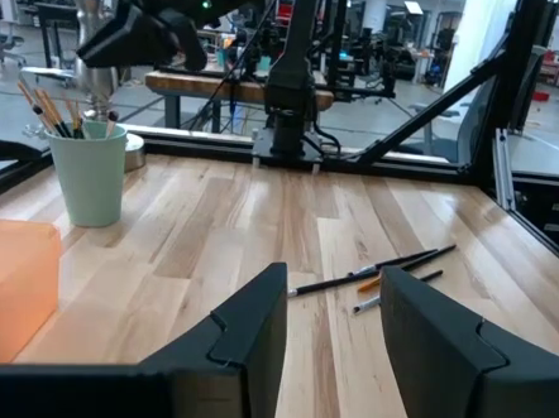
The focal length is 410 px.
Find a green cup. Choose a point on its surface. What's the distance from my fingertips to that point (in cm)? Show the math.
Where the fingertips would meet: at (339, 292), depth ≈ 11.0 cm
Green cup: at (89, 158), depth ≈ 43.4 cm
Forward = object depth - fingertip depth = 43.4 - 11.0 = 32.4 cm
Right of the fingertips ≈ -23.6 cm
Down from the fingertips ≈ -8.6 cm
Straight-line distance = sqrt(forward^2 + right^2 + down^2) = sqrt(32.4^2 + (-23.6)^2 + (-8.6)^2) = 41.0 cm
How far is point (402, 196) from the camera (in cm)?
69.3
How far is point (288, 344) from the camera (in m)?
0.340
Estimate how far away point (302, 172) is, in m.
0.749
